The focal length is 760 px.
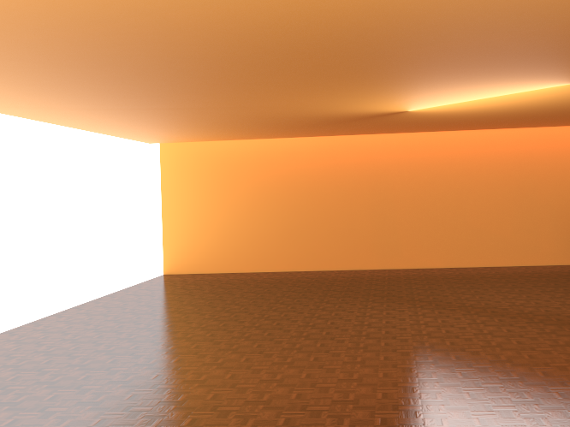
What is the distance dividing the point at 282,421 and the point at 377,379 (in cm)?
83

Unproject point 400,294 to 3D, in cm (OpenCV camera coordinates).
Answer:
(111, 78, 730)

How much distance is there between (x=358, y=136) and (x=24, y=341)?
5389mm

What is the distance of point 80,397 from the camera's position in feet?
12.9

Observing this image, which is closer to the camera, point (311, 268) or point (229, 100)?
point (229, 100)

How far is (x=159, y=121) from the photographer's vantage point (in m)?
7.06

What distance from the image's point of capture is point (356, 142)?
32.1 ft

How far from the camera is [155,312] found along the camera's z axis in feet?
22.2

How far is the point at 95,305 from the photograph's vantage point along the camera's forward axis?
7413 mm

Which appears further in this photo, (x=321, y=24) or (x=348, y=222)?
(x=348, y=222)

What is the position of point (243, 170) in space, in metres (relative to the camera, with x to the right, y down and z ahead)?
(-0.54, -0.57, 9.99)

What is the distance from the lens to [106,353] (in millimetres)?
5015

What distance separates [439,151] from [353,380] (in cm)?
606

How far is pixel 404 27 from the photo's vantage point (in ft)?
10.9

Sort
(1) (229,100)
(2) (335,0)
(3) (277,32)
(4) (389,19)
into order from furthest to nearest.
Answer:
(1) (229,100) > (3) (277,32) > (4) (389,19) > (2) (335,0)

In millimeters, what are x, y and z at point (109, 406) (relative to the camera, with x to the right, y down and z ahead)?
(-843, 928, 3734)

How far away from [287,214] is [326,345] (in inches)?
197

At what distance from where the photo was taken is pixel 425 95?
5706mm

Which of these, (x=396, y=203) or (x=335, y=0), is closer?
(x=335, y=0)

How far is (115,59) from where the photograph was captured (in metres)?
3.89

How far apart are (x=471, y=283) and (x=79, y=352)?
437 centimetres

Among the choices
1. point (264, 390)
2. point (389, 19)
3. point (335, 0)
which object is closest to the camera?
point (335, 0)

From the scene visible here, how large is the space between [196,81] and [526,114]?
399 centimetres
